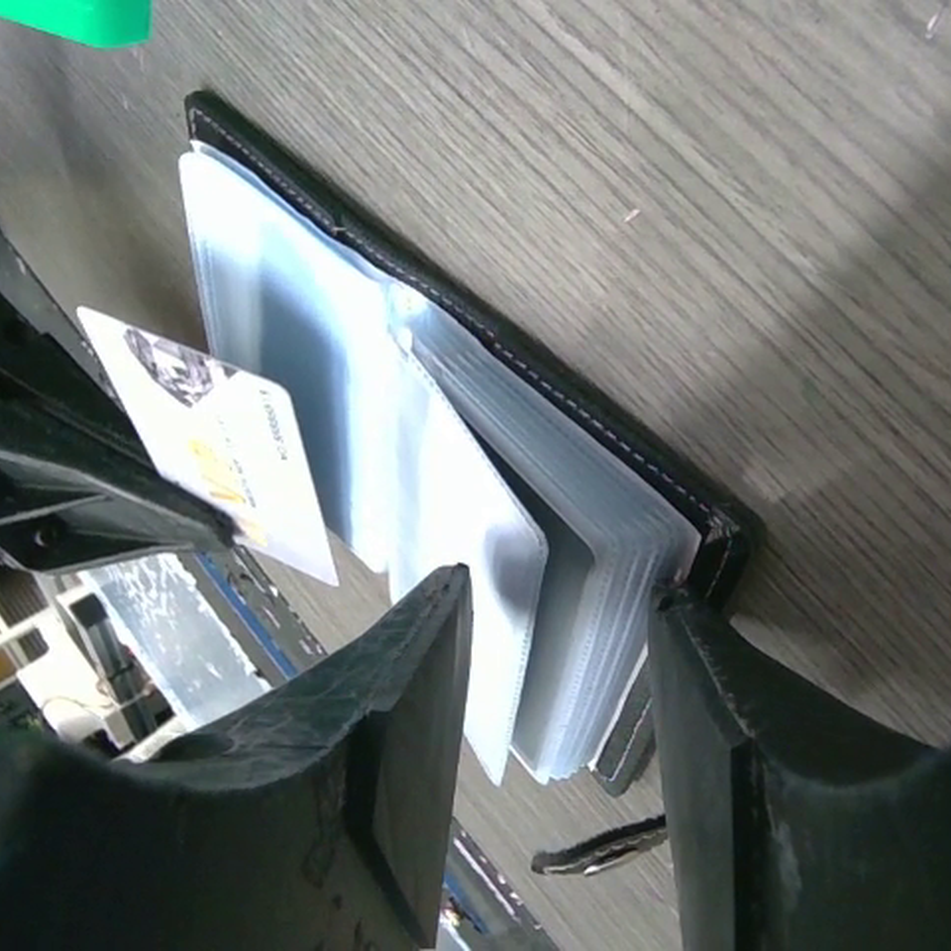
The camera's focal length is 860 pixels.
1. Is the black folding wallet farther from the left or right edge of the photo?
left
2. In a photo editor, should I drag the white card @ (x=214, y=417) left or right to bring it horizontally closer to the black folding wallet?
right
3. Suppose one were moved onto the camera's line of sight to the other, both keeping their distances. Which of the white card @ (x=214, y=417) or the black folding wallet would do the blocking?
the black folding wallet
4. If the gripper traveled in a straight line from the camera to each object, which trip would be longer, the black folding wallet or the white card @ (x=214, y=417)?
the white card
